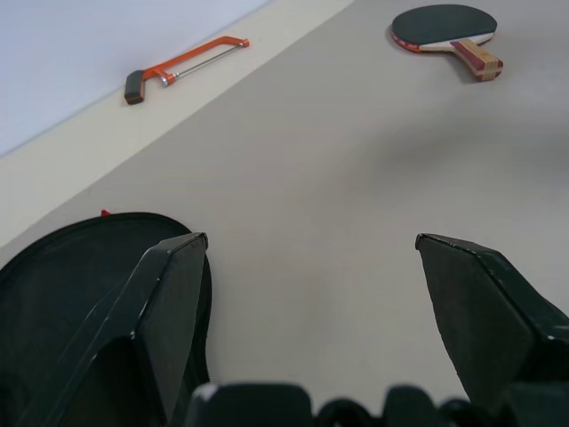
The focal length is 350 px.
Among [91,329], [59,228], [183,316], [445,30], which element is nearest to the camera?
[91,329]

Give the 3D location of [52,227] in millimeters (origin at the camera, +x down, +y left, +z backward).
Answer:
(12, 255, -378)

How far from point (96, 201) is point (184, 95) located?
0.23 meters

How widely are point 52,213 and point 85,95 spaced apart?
264mm

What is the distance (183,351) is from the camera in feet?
0.26

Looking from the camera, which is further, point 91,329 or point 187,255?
point 187,255

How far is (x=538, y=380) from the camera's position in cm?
6.0

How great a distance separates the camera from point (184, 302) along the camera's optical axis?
8.0 centimetres

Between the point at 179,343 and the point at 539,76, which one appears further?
the point at 539,76

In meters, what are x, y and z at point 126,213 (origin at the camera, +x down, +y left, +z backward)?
(-0.003, 0.164, -0.361)

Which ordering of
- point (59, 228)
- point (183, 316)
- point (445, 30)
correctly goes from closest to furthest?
point (183, 316) < point (59, 228) < point (445, 30)

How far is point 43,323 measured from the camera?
0.29m

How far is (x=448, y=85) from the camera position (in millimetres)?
427

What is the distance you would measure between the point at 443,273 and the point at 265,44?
60.4 cm

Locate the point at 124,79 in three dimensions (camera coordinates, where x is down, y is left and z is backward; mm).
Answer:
(-235, 275, -591)

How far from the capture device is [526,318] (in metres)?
0.06

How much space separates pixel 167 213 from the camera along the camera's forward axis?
35.6 cm

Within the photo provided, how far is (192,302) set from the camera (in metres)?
0.09

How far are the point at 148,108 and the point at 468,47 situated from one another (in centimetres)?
45.7

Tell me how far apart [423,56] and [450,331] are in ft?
1.64

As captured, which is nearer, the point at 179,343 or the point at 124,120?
the point at 179,343

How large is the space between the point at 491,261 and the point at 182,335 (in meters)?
0.07

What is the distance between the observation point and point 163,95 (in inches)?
21.37
